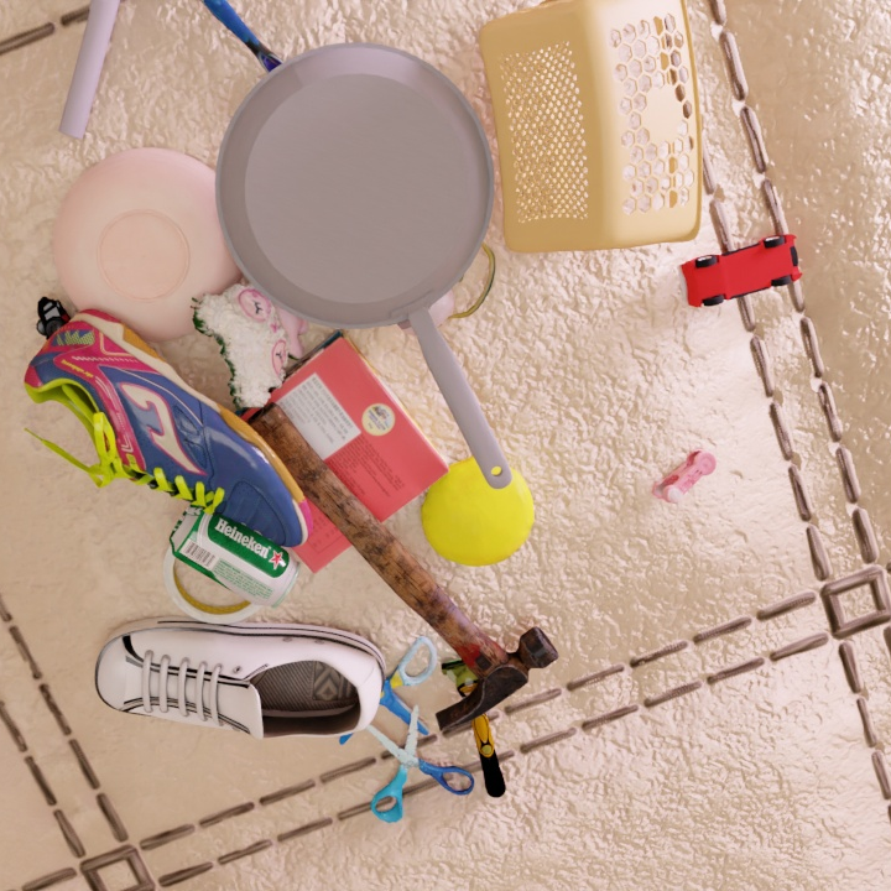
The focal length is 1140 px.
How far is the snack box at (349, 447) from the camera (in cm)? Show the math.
Edge pixels: (296, 362), (408, 505)
Physical size across the line of sight ~ 14.6 cm
Size in the image = sqrt((408 - 296)**2 + (505 - 362)**2) = 182 px
Distance from the camera = focal length * physical size / size in the image = 1140 * 14.6 / 182 = 91.5 cm
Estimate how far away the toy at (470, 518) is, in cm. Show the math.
Edge pixels: (420, 511), (534, 511)
Physical size across the line of sight ~ 9.4 cm
Size in the image = 534 - 420 = 114 px
Distance from the camera = focal length * physical size / size in the image = 1140 * 9.4 / 114 = 94.0 cm
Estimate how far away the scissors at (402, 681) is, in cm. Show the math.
Edge pixels: (431, 641), (420, 734)
Physical size across the line of sight ~ 8.2 cm
Size in the image = sqrt((431 - 420)**2 + (734 - 641)**2) = 94 px
Distance from the camera = focal length * physical size / size in the image = 1140 * 8.2 / 94 = 99.4 cm
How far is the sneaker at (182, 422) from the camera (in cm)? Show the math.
Edge pixels: (46, 335), (304, 541)
Physical size across the line of sight ~ 24.6 cm
Size in the image = sqrt((304 - 46)**2 + (541 - 335)**2) = 330 px
Distance from the camera = focal length * physical size / size in the image = 1140 * 24.6 / 330 = 85.0 cm
